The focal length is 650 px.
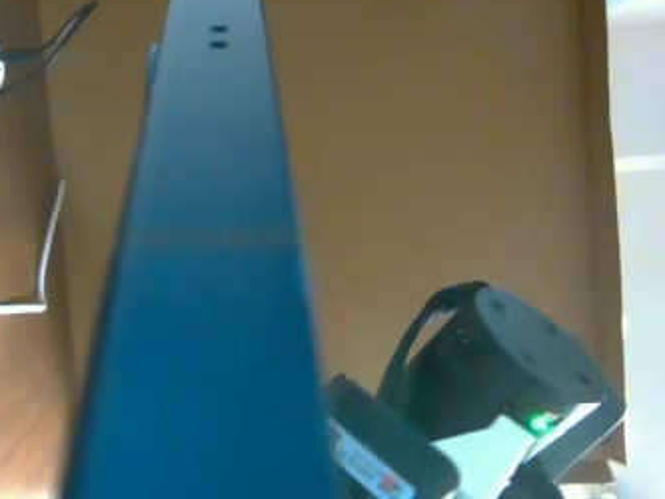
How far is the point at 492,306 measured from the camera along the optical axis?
0.837ft

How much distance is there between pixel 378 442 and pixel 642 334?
2.650 meters

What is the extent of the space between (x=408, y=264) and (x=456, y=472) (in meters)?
0.790

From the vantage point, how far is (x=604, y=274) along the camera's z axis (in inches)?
38.42

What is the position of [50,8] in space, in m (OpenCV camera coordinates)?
(-0.405, -0.349, 0.883)

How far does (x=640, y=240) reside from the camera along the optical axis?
253.9cm

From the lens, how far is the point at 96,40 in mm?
896

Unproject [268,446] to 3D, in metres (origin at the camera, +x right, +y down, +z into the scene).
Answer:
(-0.005, 0.015, 0.049)

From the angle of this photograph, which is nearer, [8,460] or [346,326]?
[8,460]

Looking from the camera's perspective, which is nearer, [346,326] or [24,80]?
[24,80]

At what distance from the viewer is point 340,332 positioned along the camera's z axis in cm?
95.4

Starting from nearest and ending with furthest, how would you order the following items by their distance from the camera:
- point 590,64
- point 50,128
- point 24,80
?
point 24,80 → point 50,128 → point 590,64

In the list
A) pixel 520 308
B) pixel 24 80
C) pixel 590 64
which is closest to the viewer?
pixel 520 308

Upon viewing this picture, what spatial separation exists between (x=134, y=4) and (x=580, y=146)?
2.161 ft

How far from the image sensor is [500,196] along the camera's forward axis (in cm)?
96.5

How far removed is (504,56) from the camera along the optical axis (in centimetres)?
95.1

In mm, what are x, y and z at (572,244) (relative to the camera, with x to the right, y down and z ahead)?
(330, -7, 981)

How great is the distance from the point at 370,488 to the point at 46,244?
75.9cm

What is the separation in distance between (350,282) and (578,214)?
33.1 centimetres

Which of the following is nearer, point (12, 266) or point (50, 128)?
point (12, 266)

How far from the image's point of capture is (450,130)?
3.116 ft

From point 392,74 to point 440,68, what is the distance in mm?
67

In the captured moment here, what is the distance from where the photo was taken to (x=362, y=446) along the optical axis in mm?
168
